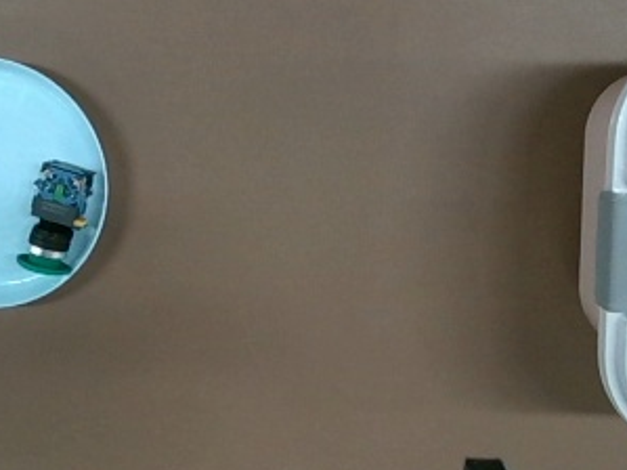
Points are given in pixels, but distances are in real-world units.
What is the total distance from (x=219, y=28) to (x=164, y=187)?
0.123 metres

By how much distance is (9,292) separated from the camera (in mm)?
602

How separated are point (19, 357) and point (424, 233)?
0.323 meters

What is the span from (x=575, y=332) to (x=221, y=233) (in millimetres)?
270

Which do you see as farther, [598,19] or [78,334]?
[78,334]

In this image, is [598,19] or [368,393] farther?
[368,393]

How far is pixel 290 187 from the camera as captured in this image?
59.4cm

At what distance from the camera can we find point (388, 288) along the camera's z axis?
0.607 metres

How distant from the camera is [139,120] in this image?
0.586m

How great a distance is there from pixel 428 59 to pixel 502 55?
51 mm

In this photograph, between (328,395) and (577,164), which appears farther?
(328,395)

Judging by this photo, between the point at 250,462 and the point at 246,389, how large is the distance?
0.194ft

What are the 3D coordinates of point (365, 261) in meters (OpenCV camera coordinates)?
(0.038, 0.018, 0.604)

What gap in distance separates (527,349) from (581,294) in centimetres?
6.1

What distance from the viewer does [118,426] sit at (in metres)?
0.635

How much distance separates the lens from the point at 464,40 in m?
0.569

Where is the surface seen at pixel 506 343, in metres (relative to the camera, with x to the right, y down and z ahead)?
(0.142, 0.079, 0.613)

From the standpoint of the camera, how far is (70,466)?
0.643 m

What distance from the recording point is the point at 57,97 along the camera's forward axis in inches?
22.69

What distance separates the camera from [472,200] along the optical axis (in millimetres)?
592

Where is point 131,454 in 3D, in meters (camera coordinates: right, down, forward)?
(-0.142, 0.169, 0.640)
